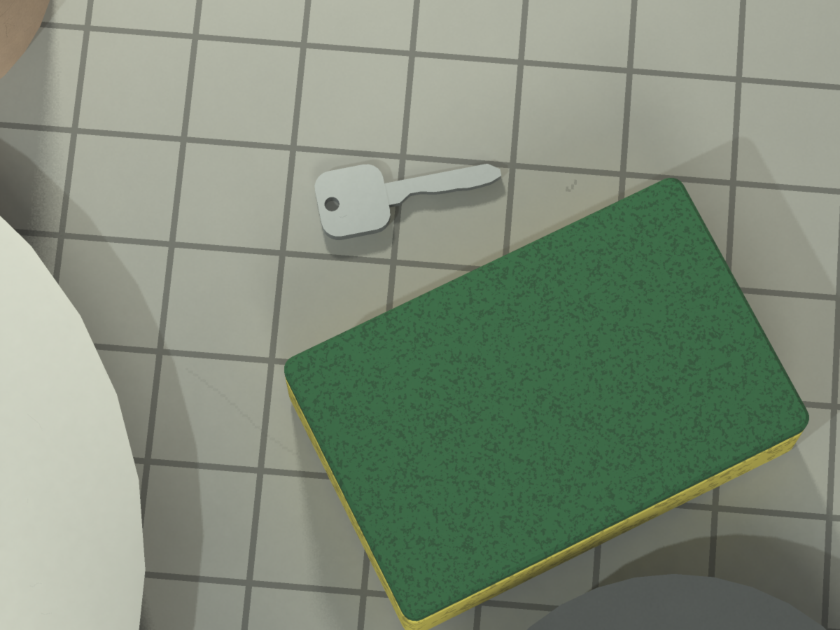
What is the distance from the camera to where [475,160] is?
0.712m

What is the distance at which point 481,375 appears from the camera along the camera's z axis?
2.187 feet

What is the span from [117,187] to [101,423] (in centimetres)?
7.2

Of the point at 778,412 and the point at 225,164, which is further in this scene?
the point at 225,164

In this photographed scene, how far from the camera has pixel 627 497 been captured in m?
0.659

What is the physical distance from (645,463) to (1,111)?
0.658 ft

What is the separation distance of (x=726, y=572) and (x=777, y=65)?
0.460 feet

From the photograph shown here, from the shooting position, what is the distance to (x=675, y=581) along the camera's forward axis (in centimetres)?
65.8

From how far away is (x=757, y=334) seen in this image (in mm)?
670

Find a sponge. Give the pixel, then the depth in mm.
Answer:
[544,404], 665 mm

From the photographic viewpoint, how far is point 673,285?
2.208 feet

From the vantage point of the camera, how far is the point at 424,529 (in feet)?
2.154

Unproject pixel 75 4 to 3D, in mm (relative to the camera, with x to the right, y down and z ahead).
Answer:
(-94, -85, 724)

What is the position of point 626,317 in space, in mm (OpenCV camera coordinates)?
(52, 1, 671)

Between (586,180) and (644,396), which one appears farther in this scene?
(586,180)

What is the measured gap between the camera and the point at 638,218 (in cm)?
67.8

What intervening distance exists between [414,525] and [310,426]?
37 millimetres
